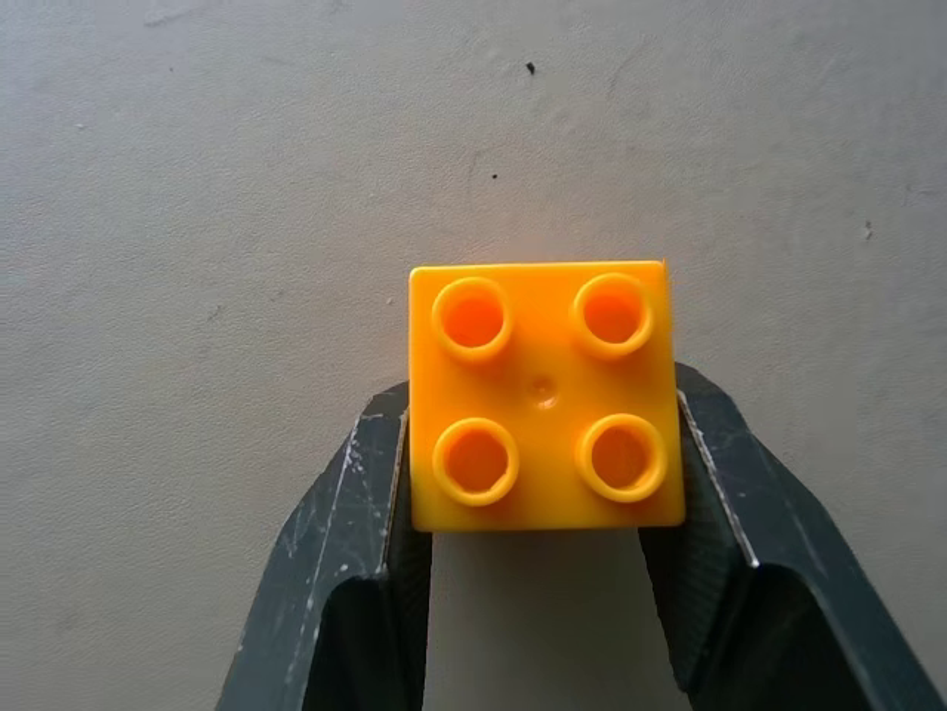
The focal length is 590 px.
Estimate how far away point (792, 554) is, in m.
0.060
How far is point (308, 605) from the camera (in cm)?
5.9
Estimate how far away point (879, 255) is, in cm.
10.8
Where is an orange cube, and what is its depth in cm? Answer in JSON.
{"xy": [543, 396], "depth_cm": 7.6}
